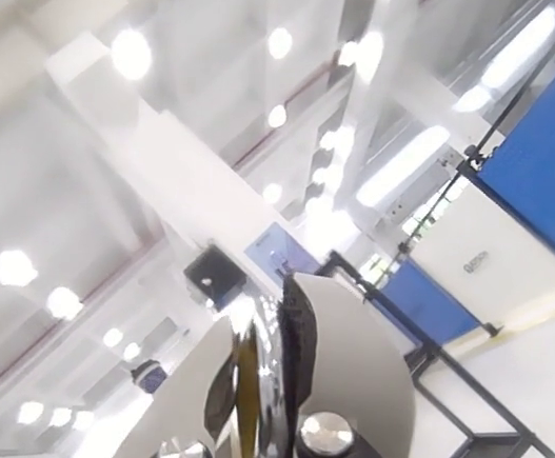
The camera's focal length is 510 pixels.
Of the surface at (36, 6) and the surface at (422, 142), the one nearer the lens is the surface at (36, 6).
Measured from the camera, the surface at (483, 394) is 1.32 m away.
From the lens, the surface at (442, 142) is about 5.34 m away.
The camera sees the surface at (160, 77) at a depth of 3.82 m.
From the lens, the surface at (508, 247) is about 3.51 m away.
